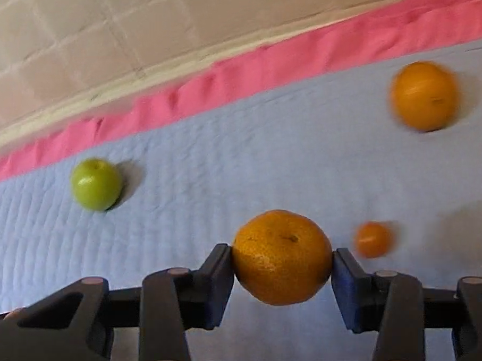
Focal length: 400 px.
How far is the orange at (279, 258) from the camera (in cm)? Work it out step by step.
True size ≈ 3.1 cm
Endpoints: (247, 291), (315, 223)
Apparent size = √((315 - 247)² + (291 - 223)²) = 96 px
Depth = focal length × true size / apparent size = 400 × 3.1 / 96 = 12.9 cm
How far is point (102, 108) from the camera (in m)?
0.42
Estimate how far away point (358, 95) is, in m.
0.35
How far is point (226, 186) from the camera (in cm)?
32.9
